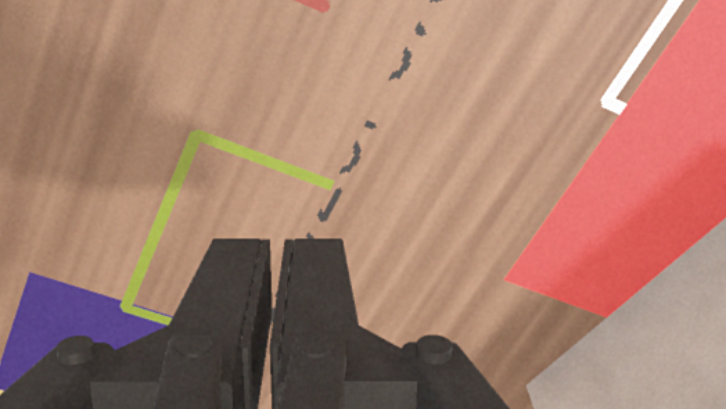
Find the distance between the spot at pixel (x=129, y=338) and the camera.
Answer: Approximately 19.9 centimetres.
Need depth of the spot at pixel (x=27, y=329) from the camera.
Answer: About 19.5 centimetres.
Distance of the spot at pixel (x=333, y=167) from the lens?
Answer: Roughly 17.6 centimetres from the viewpoint.
